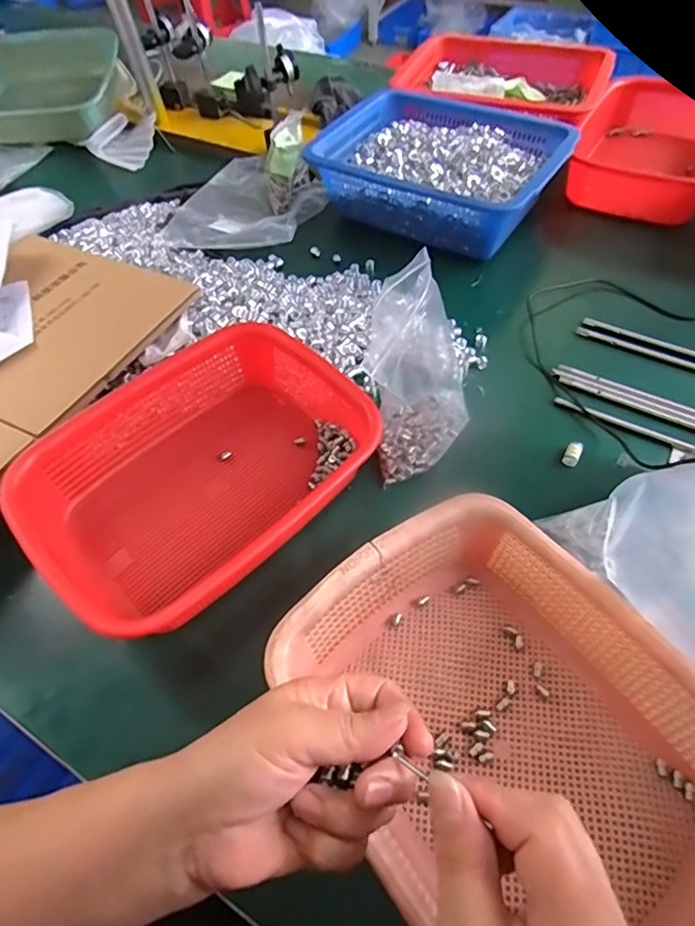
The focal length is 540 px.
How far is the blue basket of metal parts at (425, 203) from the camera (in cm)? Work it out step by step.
Edges: (307, 144), (537, 201)
Actual span ≈ 33.2 cm
Apparent span = √((537 − 307)² + (201 − 144)²) = 237 px
Depth = focal length × actual span ÷ apparent span = 540 × 33.2 ÷ 237 = 75.6 cm
